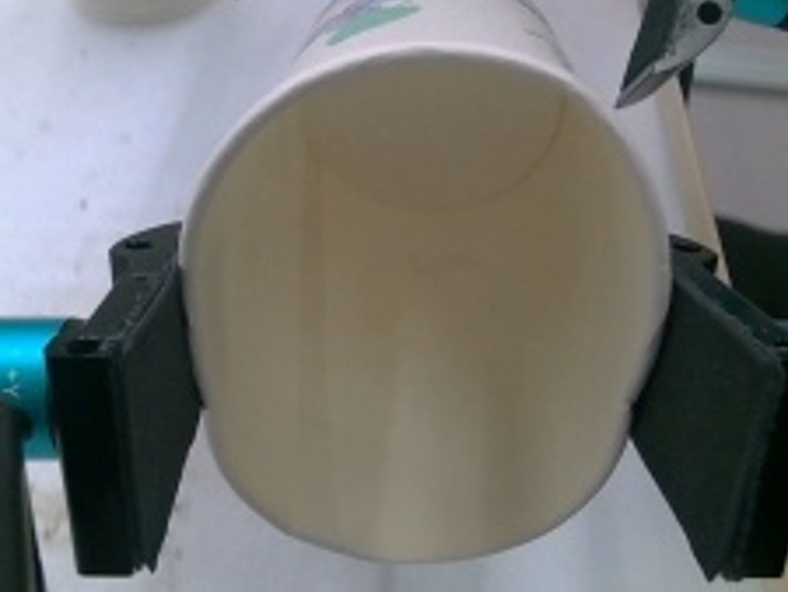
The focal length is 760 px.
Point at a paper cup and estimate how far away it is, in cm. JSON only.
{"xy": [425, 232], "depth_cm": 13.8}
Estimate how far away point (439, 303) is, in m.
0.125
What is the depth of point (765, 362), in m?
0.073
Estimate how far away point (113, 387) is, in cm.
7.5
